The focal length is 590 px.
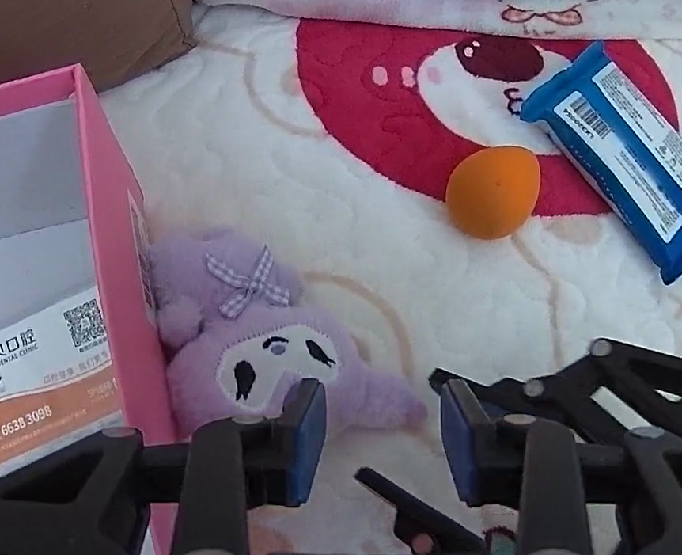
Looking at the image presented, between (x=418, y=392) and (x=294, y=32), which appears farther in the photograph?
(x=294, y=32)

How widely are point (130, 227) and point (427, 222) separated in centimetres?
13.7

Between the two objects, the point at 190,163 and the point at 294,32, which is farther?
the point at 294,32

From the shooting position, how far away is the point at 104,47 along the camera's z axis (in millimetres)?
244

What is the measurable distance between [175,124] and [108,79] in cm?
4.2

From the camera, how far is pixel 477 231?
261 millimetres

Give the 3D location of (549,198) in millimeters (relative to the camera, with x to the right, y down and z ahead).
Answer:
(104, -40, 282)

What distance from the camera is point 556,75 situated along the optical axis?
0.287m

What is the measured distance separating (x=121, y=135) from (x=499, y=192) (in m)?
0.180

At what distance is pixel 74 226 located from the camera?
0.249 m

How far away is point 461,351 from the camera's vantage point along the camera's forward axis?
0.834 ft

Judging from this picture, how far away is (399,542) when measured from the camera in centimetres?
22.9

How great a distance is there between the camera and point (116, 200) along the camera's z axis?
17.8 cm

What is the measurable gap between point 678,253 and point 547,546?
25.2cm

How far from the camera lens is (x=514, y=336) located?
259 mm

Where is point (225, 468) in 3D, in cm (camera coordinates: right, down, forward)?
(-1.8, 2.9, 8.6)

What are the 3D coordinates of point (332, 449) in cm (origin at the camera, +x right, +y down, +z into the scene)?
(-0.4, 7.1, 23.8)

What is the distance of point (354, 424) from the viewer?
0.229 metres

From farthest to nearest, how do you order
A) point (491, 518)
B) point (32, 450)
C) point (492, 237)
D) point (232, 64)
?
point (232, 64)
point (492, 237)
point (491, 518)
point (32, 450)

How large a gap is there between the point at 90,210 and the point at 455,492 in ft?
0.596

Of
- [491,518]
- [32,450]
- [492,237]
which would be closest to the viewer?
[32,450]

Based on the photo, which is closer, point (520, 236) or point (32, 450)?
point (32, 450)

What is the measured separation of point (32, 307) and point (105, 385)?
65 mm
